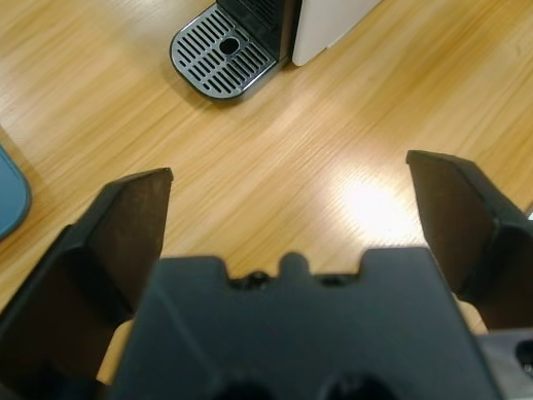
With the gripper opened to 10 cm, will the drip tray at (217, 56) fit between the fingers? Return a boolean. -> true
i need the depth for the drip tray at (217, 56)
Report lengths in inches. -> 11.4 in
